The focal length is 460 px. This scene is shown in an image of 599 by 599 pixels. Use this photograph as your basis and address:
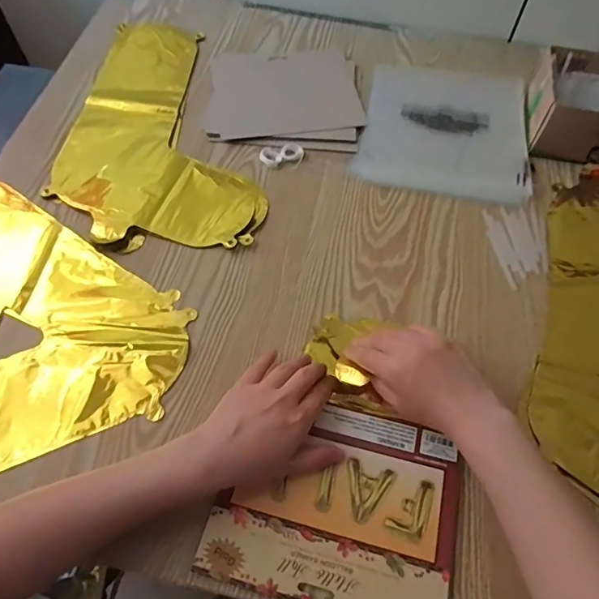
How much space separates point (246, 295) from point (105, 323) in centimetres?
14.4

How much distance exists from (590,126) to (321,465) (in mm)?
509

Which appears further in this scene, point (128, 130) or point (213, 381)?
point (128, 130)

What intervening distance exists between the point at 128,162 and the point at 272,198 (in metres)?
0.187

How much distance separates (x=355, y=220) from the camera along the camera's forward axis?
0.546 meters

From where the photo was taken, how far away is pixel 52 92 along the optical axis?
0.639 meters

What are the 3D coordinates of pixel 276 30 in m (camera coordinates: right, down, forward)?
(-0.035, -0.407, 0.739)

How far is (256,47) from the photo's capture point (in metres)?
0.721

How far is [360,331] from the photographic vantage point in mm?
459

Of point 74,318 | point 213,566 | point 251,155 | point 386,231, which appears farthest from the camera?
point 251,155

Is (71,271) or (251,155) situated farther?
(251,155)

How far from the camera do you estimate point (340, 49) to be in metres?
0.713

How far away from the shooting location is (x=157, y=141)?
61.0cm

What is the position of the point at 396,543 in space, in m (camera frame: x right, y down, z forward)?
(0.077, 0.195, 0.357)

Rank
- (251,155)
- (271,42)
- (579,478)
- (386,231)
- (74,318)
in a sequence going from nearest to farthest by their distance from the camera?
(579,478) → (74,318) → (386,231) → (251,155) → (271,42)

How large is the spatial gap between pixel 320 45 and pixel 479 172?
0.321 metres

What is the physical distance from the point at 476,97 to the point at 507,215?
210 mm

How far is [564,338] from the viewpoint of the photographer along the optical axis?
0.468 meters

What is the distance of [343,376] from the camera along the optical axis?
0.416 metres

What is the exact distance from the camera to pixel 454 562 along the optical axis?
0.356 m

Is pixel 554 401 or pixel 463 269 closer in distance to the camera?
pixel 554 401

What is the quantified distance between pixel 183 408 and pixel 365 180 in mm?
349

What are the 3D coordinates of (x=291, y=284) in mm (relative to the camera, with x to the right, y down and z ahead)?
(-9, -13, 494)
